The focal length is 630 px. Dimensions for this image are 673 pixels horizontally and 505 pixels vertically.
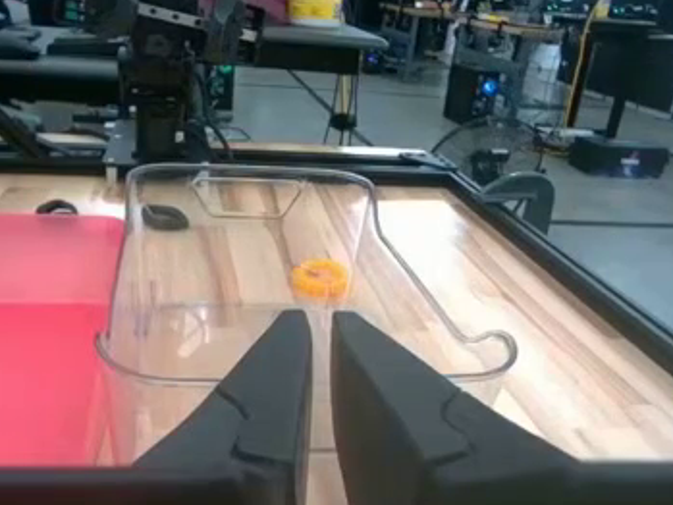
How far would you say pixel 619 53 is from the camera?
4075 mm

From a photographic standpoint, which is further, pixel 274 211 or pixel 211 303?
pixel 274 211

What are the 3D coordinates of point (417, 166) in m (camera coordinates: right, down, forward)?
(0.105, -0.115, 0.849)

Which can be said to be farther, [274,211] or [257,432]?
[274,211]

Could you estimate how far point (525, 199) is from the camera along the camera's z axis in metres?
0.745

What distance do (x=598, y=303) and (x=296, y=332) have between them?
0.503 meters

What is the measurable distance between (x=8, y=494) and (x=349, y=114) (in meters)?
1.448

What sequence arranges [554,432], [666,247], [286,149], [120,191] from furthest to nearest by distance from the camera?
[666,247], [286,149], [120,191], [554,432]

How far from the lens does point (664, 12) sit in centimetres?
419.0

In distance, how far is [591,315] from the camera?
0.545 metres

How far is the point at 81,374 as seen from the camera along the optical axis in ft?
1.234

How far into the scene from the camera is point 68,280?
430 millimetres

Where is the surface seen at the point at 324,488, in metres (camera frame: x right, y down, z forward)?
(-0.007, 0.122, 0.328)

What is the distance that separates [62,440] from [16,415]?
3.5 centimetres

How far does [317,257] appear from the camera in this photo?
57.5cm

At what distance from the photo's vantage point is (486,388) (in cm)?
42.8

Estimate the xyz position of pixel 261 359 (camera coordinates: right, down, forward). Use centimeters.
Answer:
(-1.0, 1.4, 8.3)

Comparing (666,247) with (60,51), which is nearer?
(60,51)

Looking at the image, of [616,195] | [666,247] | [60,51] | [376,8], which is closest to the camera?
[60,51]

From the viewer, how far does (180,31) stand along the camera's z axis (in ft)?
1.782

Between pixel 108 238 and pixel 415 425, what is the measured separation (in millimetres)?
391

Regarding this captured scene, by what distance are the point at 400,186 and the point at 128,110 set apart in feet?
1.216

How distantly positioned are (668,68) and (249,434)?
182.54 inches
